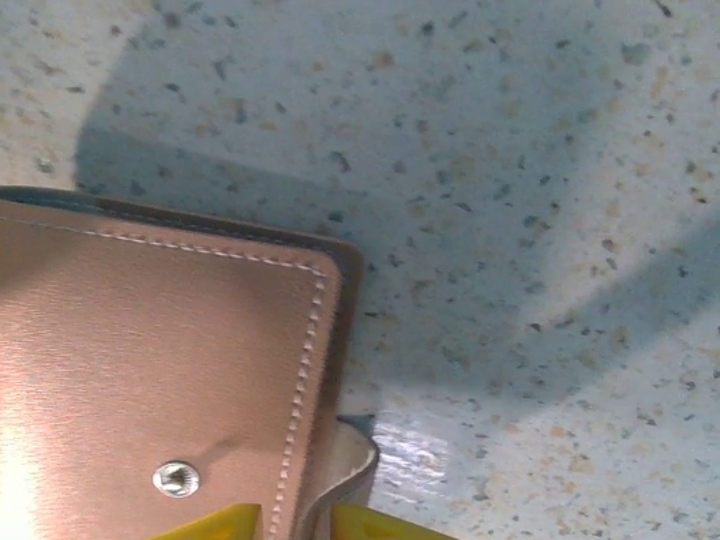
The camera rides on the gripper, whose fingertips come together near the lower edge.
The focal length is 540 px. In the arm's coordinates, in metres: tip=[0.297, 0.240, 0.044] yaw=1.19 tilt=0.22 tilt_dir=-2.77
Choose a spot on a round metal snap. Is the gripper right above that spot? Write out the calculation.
Round metal snap: at (175, 477)
Spot straight below the gripper: (296, 531)
Gap right in the image ≈ -0.029 m
Gap up in the image ≈ -0.003 m
Image right, in the arm's axes = (cos(yaw), sin(yaw)) = (cos(1.19), sin(1.19)) = (0.372, 0.928)
Image up, in the arm's axes = (-sin(yaw), cos(yaw)) = (-0.928, 0.372)
Move = gap right * image right + gap up * image up = -0.029 * (0.372, 0.928) + (-0.003) * (-0.928, 0.372) = (-0.008, -0.028) m
New position = tip + move = (0.297, 0.240) + (-0.008, -0.028) = (0.289, 0.212) m
Distance to move = sqrt((-0.008)^2 + (-0.028)^2) = 0.029 m
Lined up (within 0.02 m)? 0.029 >= 0.02, so no
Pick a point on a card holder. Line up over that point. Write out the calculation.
Card holder: at (167, 347)
Spot straight below the gripper: (296, 531)
Gap right in the image ≈ -0.027 m
Gap up in the image ≈ 0.028 m
Image right, in the arm's axes = (cos(yaw), sin(yaw)) = (cos(1.19), sin(1.19)) = (0.372, 0.928)
Image up, in the arm's axes = (-sin(yaw), cos(yaw)) = (-0.928, 0.372)
Move = gap right * image right + gap up * image up = -0.027 * (0.372, 0.928) + 0.028 * (-0.928, 0.372) = (-0.036, -0.015) m
New position = tip + move = (0.297, 0.240) + (-0.036, -0.015) = (0.261, 0.225) m
Distance to move = sqrt((-0.036)^2 + (-0.015)^2) = 0.039 m
Already lined up (within 0.02 m)? 0.039 >= 0.02, so no
